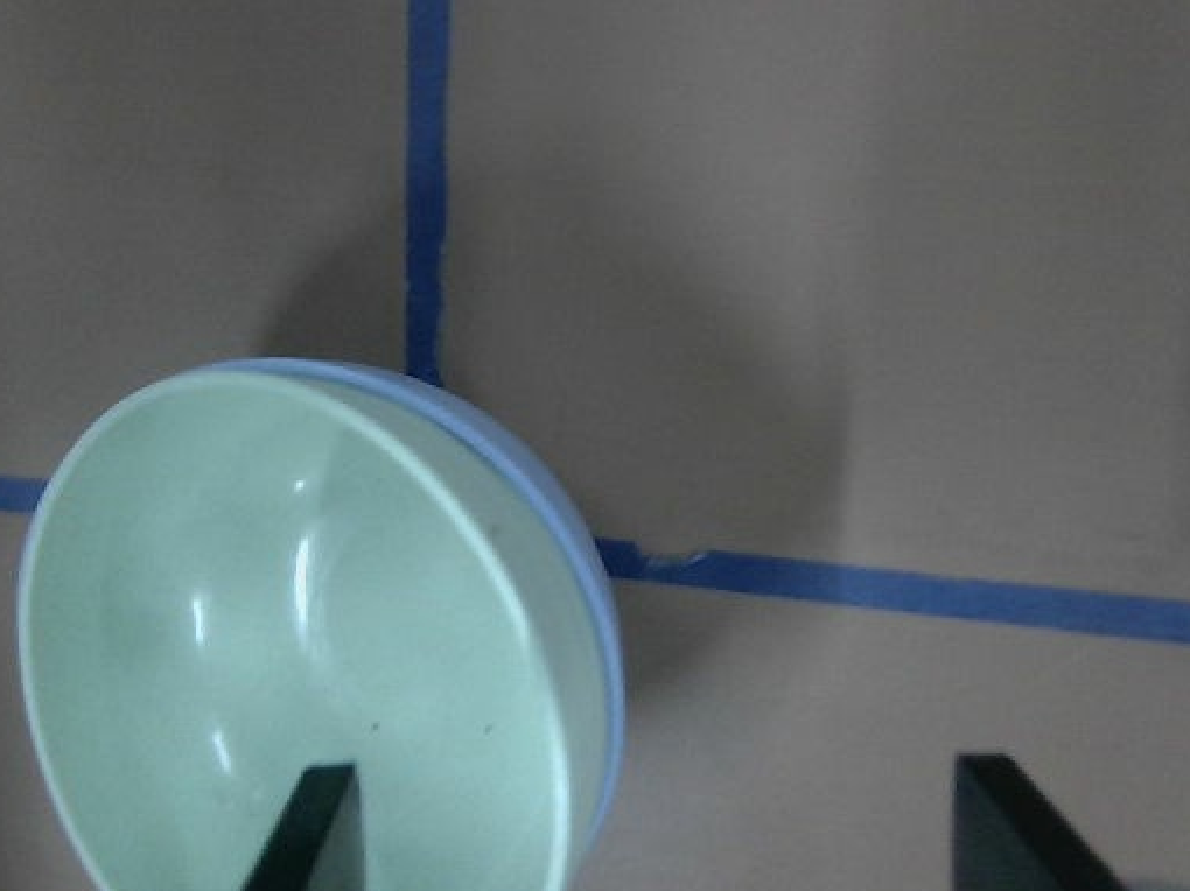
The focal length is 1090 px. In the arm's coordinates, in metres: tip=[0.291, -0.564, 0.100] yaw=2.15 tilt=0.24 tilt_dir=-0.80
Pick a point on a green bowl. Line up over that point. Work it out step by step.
Green bowl: pixel (283, 577)
Where the gripper would land: (720, 586)
Error right in the image ≈ -0.108 m
Error up in the image ≈ 0.000 m
Image right, in the arm's axes = (cos(yaw), sin(yaw)) = (cos(2.15), sin(2.15)) = (-0.547, 0.837)
Image up, in the arm's axes = (-sin(yaw), cos(yaw)) = (-0.837, -0.547)
Move = error right × image right + error up × image up = -0.108 × (-0.547, 0.837) + 0.000 × (-0.837, -0.547) = (0.059, -0.090) m
Target = tip + move = (0.291, -0.564) + (0.059, -0.090) = (0.350, -0.654) m
Length of the move = √(0.059² + (-0.090)²) = 0.108 m
Already lined up (within 0.02 m)? 0.108 ≥ 0.02, so no
